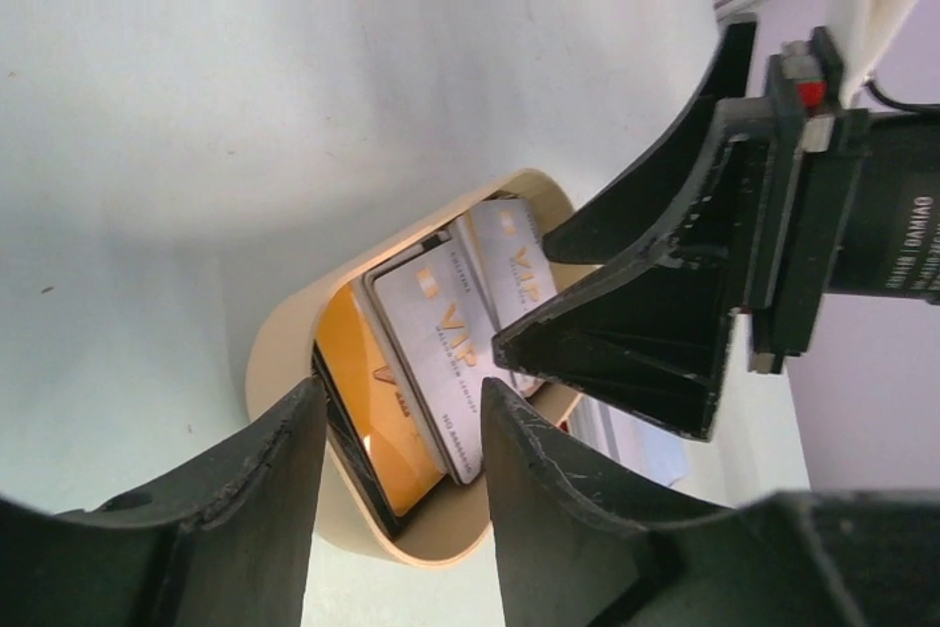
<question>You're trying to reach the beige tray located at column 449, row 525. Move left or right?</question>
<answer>right</answer>
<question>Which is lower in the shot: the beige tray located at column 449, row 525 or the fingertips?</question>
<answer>the beige tray located at column 449, row 525</answer>
